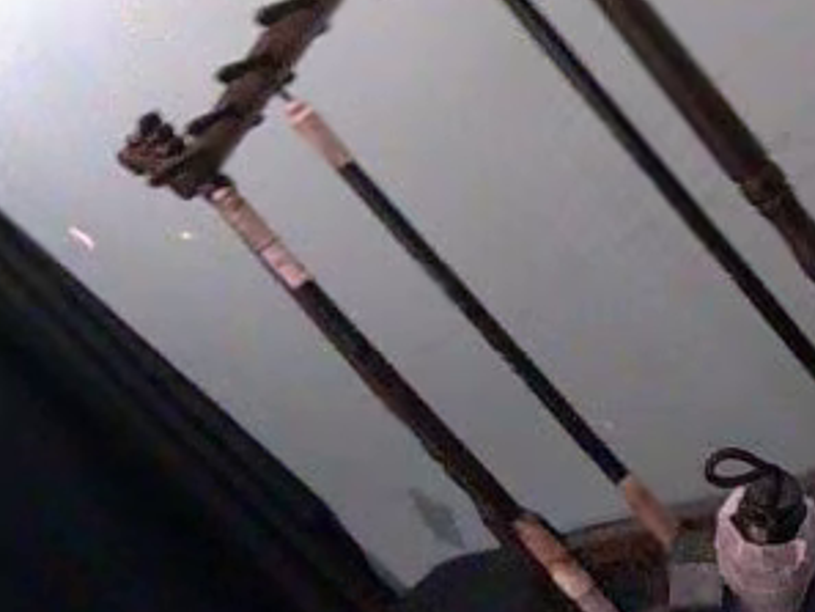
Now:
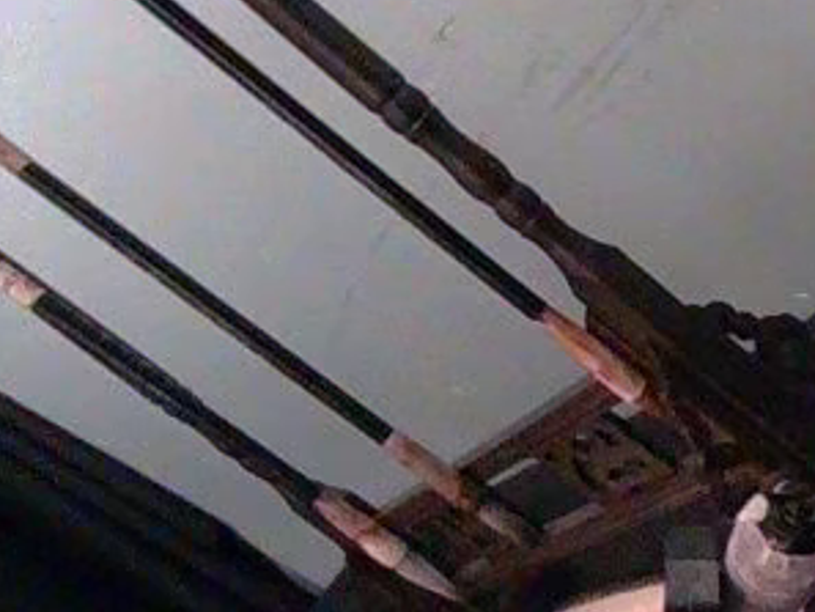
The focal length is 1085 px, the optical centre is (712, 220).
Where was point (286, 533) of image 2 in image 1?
[397, 527]
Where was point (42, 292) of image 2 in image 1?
[305, 276]
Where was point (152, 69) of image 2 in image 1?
[399, 68]
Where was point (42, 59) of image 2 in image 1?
hidden
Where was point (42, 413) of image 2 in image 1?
[179, 360]
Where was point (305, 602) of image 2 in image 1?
[385, 597]
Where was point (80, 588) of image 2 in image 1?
[183, 536]
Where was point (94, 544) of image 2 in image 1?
[204, 496]
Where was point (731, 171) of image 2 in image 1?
out of view
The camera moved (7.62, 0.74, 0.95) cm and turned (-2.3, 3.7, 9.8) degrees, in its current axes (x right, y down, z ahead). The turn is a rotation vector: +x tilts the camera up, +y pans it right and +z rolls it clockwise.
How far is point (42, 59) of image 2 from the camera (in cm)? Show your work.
Same point in image 1: hidden, so can't triangulate
Depth by eye ~ 61.9 cm
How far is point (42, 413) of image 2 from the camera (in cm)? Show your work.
Same point in image 1: (179, 360)
Lens distortion: too large to triangulate
Depth by eye ~ 104.5 cm
